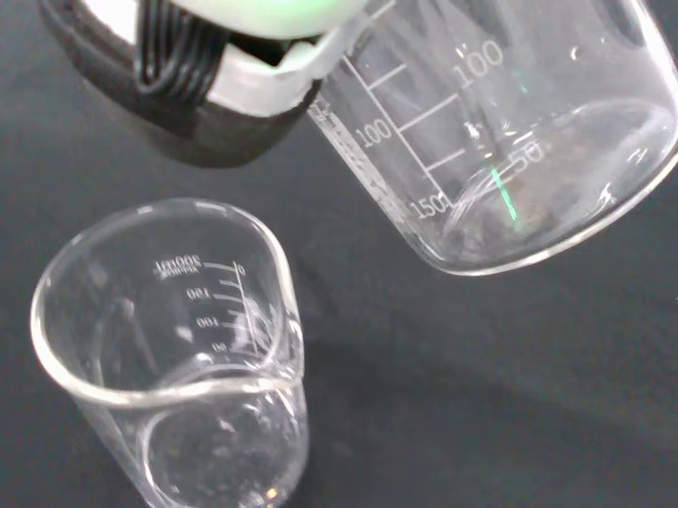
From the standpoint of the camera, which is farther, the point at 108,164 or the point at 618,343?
the point at 108,164

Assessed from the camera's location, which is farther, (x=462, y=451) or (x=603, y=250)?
(x=603, y=250)

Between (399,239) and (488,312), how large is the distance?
2.27 inches

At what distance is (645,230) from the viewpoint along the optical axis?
31.8cm

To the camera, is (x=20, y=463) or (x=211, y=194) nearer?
(x=20, y=463)

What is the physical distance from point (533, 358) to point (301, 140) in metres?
0.178

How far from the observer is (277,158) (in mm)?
360

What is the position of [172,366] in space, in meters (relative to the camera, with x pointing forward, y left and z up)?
(0.274, 0.072, -0.047)

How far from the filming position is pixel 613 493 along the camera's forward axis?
23.7 cm

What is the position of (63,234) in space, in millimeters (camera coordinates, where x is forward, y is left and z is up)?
(328, 140, 10)

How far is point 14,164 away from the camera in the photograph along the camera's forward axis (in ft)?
1.192

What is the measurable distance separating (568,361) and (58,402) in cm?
21.1

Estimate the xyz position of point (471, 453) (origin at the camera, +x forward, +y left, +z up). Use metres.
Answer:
(0.249, -0.050, -0.076)

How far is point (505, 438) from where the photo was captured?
252mm

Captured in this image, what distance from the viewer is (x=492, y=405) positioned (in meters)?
0.261

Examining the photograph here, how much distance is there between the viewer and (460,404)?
0.858ft

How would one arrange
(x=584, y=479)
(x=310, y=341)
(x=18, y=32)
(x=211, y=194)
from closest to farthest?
1. (x=584, y=479)
2. (x=310, y=341)
3. (x=211, y=194)
4. (x=18, y=32)

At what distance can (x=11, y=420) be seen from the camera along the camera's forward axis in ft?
0.860

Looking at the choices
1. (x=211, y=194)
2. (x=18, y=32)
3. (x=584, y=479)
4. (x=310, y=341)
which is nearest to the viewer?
(x=584, y=479)

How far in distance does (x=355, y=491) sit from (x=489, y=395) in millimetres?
67

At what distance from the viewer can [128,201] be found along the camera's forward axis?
1.121 ft

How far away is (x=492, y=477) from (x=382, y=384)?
0.055m

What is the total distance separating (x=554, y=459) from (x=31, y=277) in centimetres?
24.6
